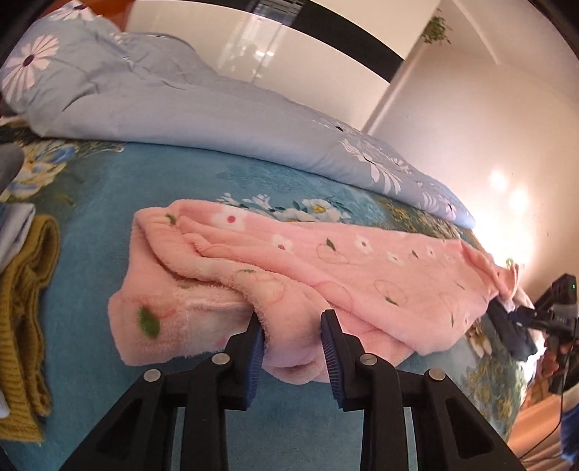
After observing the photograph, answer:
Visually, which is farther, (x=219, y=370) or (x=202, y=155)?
(x=202, y=155)

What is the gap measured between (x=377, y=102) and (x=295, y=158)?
5.680 feet

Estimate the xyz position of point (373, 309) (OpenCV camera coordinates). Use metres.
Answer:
(0.068, 0.059, 0.170)

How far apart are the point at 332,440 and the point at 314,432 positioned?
0.018m

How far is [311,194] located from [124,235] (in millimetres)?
318

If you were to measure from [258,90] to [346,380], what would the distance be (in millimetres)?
1155

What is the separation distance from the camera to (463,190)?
74.98 inches

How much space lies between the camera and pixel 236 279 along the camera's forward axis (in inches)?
4.64

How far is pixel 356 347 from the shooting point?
0.265 feet

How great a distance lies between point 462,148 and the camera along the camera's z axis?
1.909 meters

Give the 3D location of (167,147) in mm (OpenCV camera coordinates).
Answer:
(-217, -162, 352)

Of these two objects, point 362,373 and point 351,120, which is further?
point 351,120

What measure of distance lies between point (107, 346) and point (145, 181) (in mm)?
226

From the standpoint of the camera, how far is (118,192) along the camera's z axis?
0.230 meters

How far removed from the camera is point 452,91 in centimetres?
194.3

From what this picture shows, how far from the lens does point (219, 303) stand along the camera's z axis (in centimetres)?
11.2

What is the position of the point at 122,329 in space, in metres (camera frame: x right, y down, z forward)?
(-0.085, 0.045, 0.087)

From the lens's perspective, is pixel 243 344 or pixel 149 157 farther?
pixel 149 157

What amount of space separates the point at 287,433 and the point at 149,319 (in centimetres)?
12.6

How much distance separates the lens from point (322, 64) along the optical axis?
1.363 m

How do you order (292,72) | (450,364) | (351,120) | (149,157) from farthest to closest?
1. (351,120)
2. (292,72)
3. (149,157)
4. (450,364)

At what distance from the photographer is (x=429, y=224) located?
64.4cm

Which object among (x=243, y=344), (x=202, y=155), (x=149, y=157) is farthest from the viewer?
(x=202, y=155)
